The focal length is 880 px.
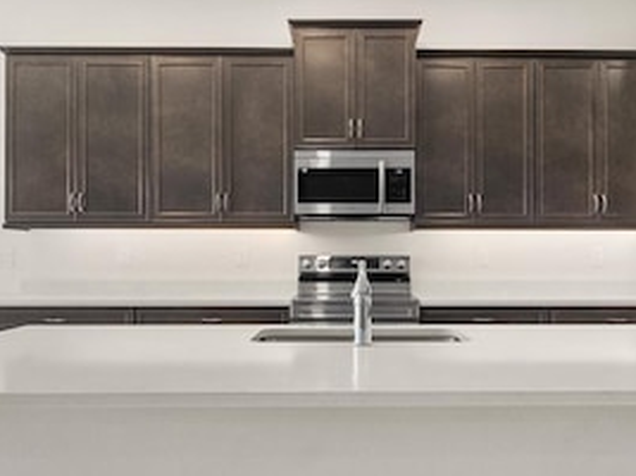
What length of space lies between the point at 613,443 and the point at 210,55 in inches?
152

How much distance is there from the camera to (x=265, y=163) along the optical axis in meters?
5.30

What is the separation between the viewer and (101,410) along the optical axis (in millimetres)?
2132

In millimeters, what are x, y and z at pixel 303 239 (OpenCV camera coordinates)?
(-84, 11, 5609)

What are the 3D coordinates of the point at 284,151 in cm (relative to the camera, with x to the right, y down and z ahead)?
(-19, -52, 530)

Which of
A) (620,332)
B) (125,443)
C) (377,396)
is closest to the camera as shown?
(377,396)

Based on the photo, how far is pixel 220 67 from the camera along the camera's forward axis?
532 centimetres

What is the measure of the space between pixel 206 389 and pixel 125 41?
4316 mm

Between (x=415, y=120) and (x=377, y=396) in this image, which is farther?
(x=415, y=120)

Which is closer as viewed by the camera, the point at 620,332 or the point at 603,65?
the point at 620,332

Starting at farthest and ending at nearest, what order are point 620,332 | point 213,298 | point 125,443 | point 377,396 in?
point 213,298
point 620,332
point 125,443
point 377,396

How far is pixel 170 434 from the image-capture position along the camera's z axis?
213 centimetres

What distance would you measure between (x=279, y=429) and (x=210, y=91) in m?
3.52

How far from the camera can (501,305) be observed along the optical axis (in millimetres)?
4837

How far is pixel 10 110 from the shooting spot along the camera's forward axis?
536cm

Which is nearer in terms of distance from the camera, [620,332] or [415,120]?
[620,332]

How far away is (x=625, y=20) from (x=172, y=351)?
4.29 metres

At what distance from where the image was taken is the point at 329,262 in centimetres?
551

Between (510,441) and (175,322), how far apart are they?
3.17m

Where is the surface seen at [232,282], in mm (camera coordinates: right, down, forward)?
(-534, 282, 5603)

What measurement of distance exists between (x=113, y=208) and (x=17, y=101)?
0.85 meters

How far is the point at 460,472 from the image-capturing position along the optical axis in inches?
82.2

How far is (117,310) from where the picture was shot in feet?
16.4
